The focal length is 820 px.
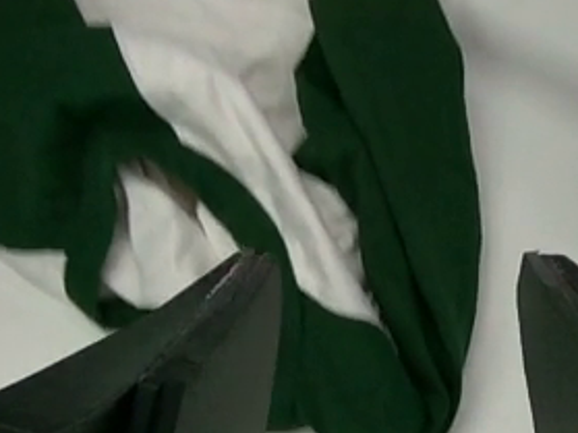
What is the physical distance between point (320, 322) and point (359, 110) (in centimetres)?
11.7

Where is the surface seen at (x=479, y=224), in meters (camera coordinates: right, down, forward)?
(0.112, 0.005, 0.471)

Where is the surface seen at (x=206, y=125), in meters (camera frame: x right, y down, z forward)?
(-0.046, -0.052, 0.469)

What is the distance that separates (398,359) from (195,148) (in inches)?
6.53

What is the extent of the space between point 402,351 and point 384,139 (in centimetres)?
11.5

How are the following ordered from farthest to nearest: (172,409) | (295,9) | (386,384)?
(295,9) > (386,384) > (172,409)

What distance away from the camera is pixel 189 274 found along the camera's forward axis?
1.536 ft

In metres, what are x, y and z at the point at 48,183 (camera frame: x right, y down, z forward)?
(-0.135, -0.020, 0.486)

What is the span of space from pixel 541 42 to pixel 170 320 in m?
0.460

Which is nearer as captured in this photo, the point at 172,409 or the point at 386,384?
the point at 172,409

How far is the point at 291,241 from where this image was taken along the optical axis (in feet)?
1.516

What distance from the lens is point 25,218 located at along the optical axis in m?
0.497

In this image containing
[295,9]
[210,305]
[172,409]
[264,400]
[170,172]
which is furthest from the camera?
[295,9]

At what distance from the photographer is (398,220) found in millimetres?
441

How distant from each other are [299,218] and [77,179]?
0.135 metres

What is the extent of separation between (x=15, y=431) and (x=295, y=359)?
38.2 centimetres

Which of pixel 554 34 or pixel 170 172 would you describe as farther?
pixel 554 34

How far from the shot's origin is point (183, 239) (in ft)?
1.543

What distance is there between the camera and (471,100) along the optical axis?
1.673 ft

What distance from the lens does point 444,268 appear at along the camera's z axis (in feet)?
1.464

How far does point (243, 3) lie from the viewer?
1.692ft

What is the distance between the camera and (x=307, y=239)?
449 millimetres
